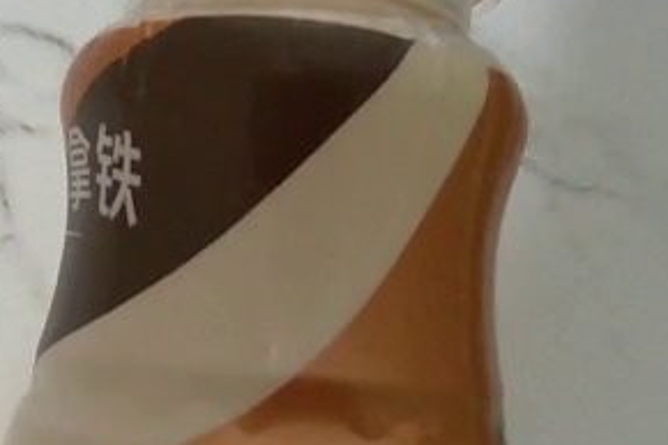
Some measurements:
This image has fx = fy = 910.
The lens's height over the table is 13.5 centimetres.
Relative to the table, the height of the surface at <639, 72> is 0.0 centimetres.
